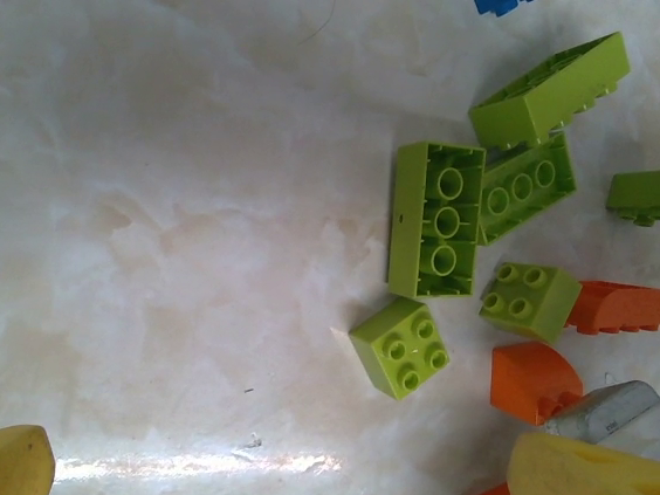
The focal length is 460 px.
Turn the image a quarter turn anticlockwise: which of the small green lego at pixel (438, 176) or the small green brick at pixel (398, 344) is then nearer the left-hand edge?
(A) the small green lego
(B) the small green brick
A
Someone behind the camera has a finger on the long green brick at pixel (531, 180). Should I tell them to slide it right or left to reach the small green brick at pixel (398, 344)?
(A) right
(B) left
B
If this photo were flipped horizontally, which side would the small green lego at pixel (438, 176) be on, right or left?
(A) left
(B) right
A
In the horizontal range covered by the long green brick at pixel (531, 180) and the small green brick at pixel (398, 344), is the small green brick at pixel (398, 344) at the left or right end?
(A) left
(B) right
A
